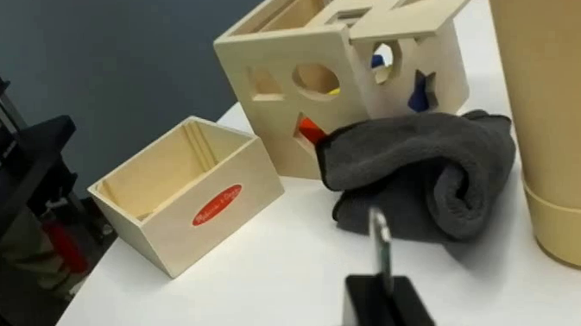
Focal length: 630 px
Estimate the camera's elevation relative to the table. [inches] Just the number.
11.9

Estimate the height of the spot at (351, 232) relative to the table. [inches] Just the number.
0.0

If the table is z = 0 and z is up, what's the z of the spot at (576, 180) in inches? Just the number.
2.8

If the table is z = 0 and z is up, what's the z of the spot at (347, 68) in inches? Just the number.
4.3

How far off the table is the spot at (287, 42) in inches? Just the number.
5.2

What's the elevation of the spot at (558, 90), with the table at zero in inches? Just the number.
5.0

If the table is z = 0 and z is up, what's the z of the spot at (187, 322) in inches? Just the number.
0.0

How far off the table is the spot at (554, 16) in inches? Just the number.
6.5

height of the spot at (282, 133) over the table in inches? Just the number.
1.8

